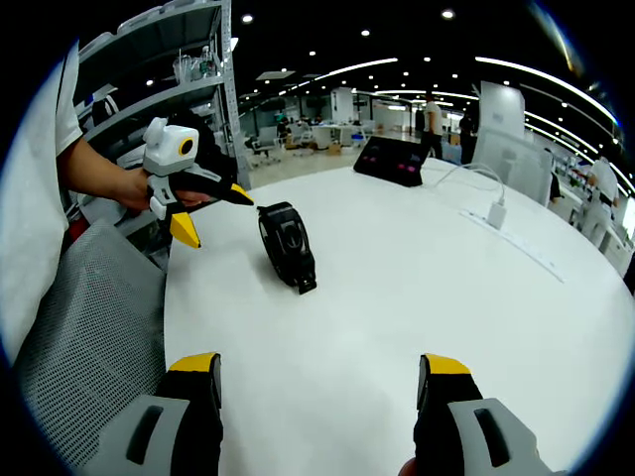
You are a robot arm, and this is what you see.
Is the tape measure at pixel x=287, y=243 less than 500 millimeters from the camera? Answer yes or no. yes
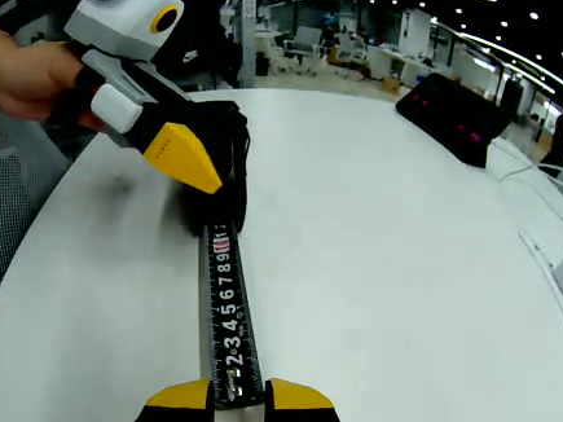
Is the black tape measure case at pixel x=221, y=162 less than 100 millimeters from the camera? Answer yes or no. no
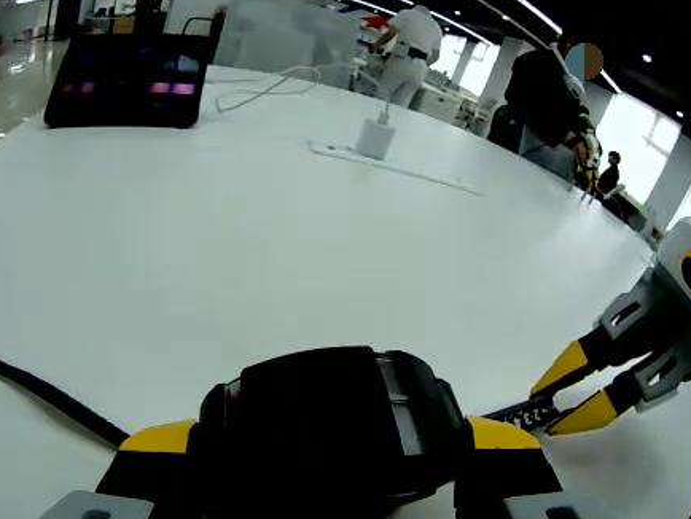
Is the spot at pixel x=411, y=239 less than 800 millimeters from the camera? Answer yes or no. yes
